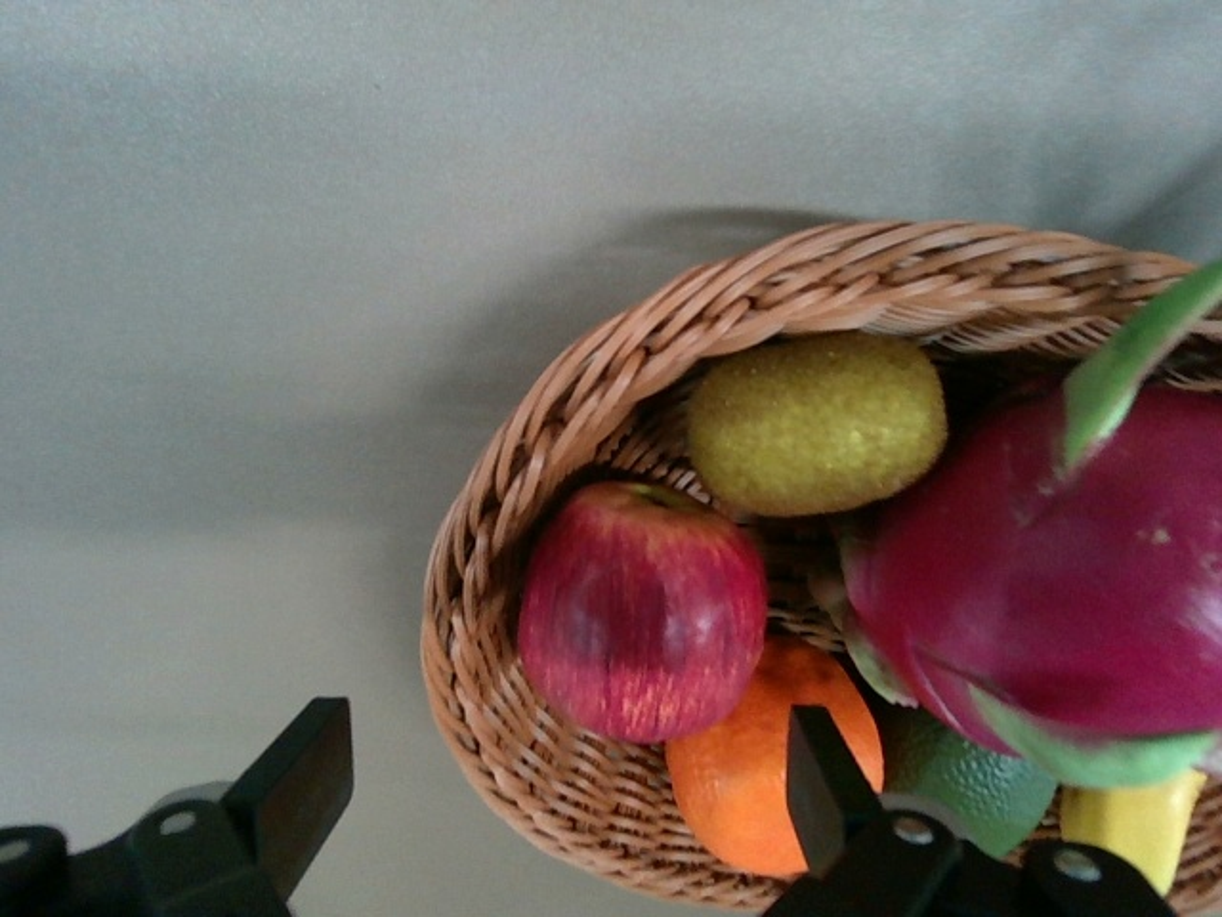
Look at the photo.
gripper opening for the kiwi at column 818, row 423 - 4 centimetres
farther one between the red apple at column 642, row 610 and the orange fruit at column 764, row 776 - the orange fruit
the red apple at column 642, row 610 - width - 7 centimetres
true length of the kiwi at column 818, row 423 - 7 centimetres
